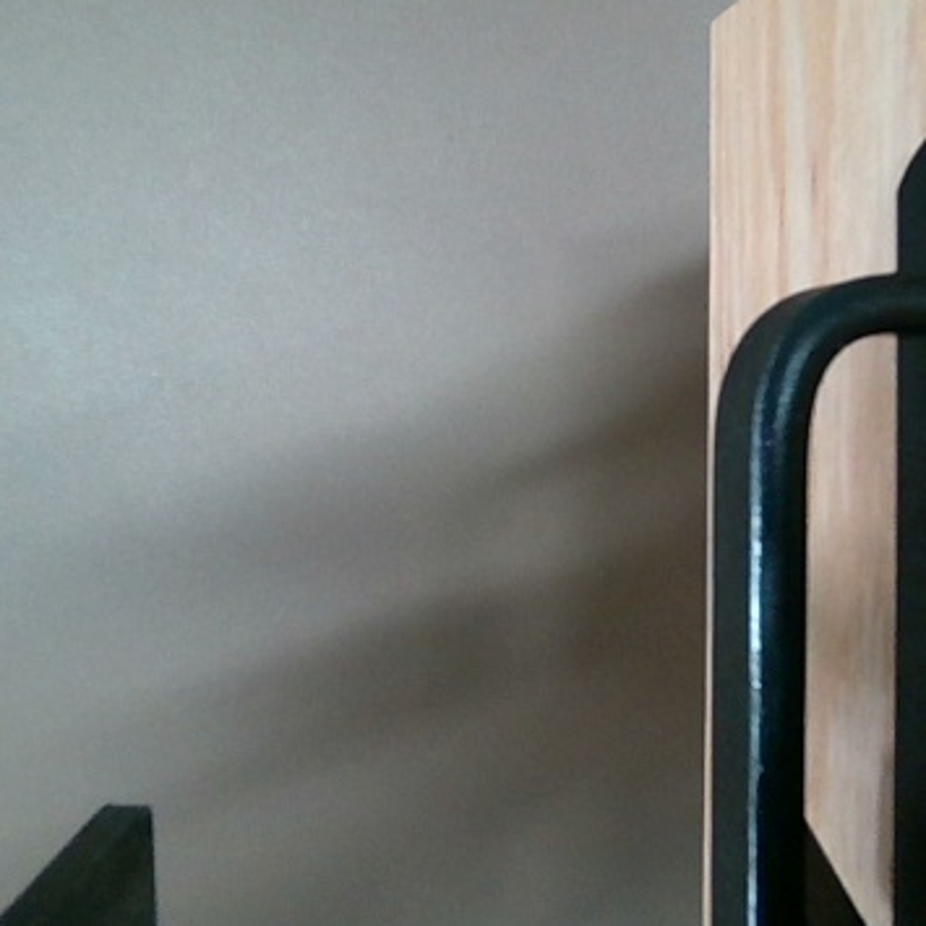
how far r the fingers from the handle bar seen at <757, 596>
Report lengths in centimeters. 7.4
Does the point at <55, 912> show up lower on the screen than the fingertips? yes
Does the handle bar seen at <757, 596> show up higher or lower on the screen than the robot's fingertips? higher
